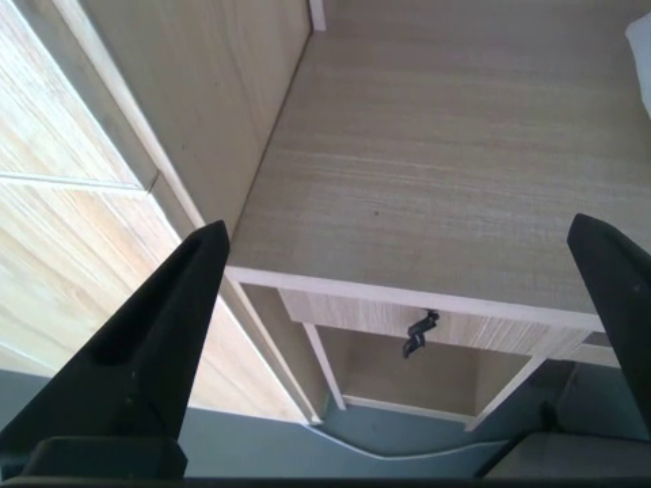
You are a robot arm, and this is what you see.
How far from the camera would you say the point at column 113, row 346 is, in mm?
88 mm
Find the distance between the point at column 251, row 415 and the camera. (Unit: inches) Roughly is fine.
35 in
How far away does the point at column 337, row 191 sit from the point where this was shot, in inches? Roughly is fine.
16 in
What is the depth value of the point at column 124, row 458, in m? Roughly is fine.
0.07 m
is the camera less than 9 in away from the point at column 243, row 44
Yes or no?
no
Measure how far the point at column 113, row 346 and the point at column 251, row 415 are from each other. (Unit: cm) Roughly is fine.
88 cm
